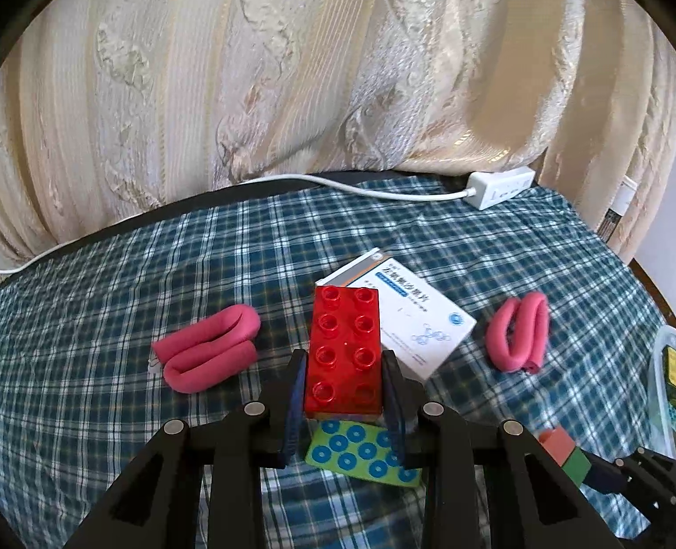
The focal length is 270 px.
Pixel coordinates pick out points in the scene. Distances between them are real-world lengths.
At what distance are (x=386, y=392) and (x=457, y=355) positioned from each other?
103 mm

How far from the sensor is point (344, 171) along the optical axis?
1.162 feet

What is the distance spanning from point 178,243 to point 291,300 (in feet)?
0.518

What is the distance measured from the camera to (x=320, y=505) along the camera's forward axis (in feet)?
0.346

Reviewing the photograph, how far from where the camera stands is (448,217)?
30.0 centimetres

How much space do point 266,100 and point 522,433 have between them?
0.349 meters

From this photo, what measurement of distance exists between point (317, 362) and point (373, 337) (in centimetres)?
2.7

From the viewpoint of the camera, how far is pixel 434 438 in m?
0.065

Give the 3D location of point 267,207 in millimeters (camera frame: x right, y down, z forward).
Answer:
(-82, -78, 305)

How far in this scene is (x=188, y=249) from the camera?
25.2 centimetres

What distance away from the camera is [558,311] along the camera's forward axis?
0.650 feet

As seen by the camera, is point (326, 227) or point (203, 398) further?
point (326, 227)

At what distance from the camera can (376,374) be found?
106mm

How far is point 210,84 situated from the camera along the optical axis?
22.5cm

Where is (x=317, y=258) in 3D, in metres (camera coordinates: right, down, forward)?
(-0.019, -0.014, 0.242)

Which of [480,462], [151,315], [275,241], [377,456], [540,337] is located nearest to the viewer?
[480,462]

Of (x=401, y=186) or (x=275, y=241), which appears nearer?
(x=275, y=241)
